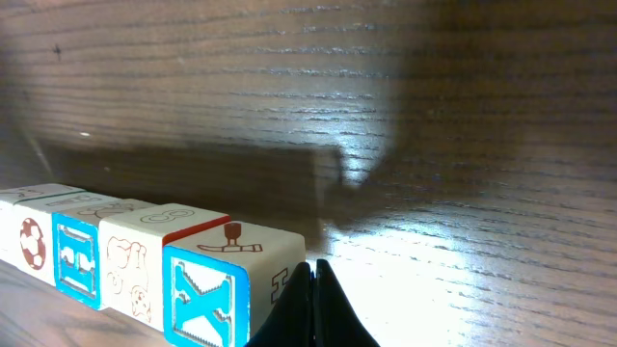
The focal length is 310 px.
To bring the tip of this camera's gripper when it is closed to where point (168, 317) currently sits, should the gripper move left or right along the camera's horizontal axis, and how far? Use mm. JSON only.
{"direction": "left", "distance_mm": 41}

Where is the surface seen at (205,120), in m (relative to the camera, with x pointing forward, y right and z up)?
(0.111, -0.035, 0.018)

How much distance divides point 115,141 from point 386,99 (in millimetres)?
114

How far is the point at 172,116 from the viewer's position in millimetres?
116

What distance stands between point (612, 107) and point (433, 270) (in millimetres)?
61

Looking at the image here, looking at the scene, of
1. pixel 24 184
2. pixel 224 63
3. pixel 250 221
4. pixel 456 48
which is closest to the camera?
pixel 456 48

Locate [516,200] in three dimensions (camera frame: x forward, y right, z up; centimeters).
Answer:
(8.2, 5.5, -0.8)

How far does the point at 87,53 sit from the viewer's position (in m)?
0.120

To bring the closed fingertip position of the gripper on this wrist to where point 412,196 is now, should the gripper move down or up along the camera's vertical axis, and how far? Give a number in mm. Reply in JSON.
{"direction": "up", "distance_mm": 28}

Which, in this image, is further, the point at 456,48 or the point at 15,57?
the point at 15,57

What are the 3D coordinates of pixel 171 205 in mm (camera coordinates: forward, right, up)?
(121, -52, -13)

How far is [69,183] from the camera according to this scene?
15.8 centimetres

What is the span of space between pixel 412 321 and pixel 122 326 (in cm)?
18.3

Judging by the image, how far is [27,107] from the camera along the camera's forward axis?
0.486ft

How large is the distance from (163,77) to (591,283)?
0.144 meters

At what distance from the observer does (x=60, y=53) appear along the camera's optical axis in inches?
4.96

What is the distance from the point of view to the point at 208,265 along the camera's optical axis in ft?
0.276

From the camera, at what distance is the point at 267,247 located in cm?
9.0

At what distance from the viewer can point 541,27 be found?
0.067m

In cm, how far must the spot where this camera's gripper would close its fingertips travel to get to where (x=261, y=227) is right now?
2.3

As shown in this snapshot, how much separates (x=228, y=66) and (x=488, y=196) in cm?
8.5

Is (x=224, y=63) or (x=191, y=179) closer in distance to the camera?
(x=224, y=63)

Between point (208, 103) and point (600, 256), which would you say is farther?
point (208, 103)

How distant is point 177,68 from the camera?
107 millimetres

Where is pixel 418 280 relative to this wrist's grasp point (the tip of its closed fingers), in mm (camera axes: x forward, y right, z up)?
(7, 37, 0)

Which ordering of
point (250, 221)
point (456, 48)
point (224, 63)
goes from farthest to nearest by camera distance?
1. point (250, 221)
2. point (224, 63)
3. point (456, 48)

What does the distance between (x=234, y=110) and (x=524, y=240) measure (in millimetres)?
94
